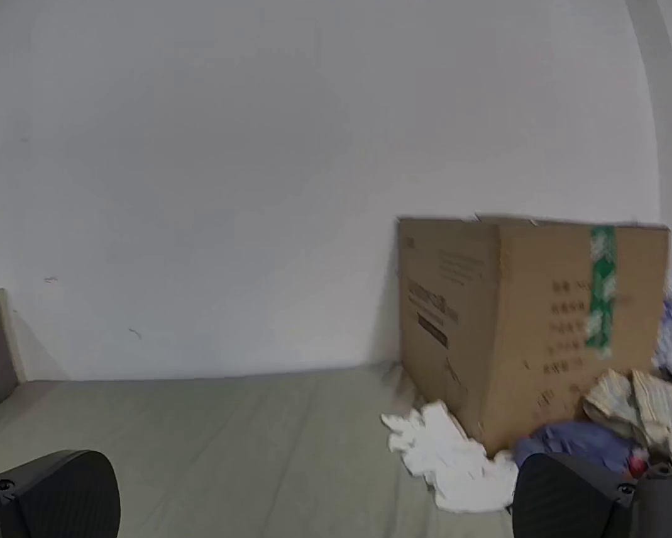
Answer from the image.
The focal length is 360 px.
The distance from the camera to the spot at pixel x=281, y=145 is 1083 mm.
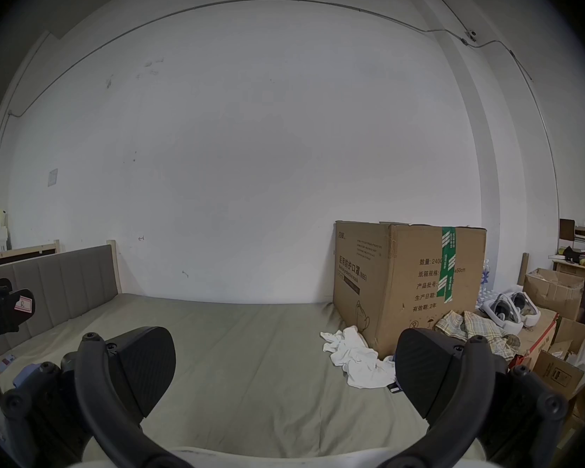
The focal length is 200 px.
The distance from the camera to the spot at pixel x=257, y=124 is 1088 mm.
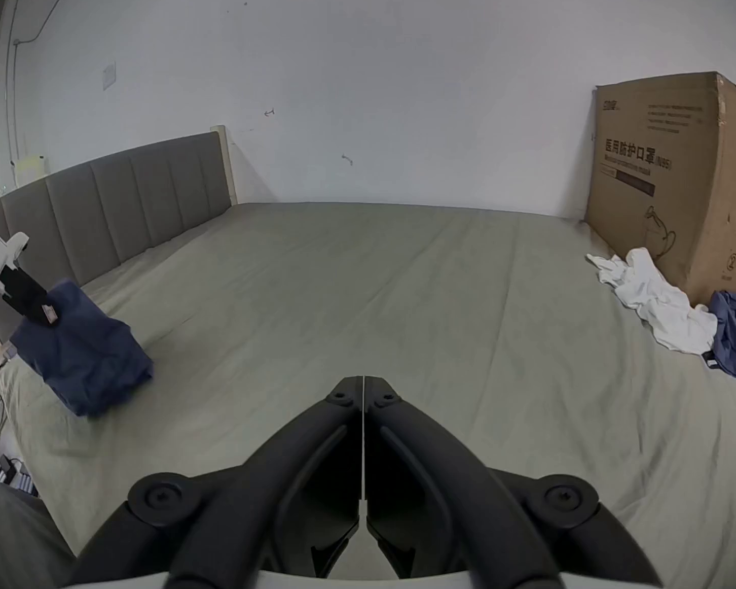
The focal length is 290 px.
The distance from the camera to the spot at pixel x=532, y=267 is 570 mm.
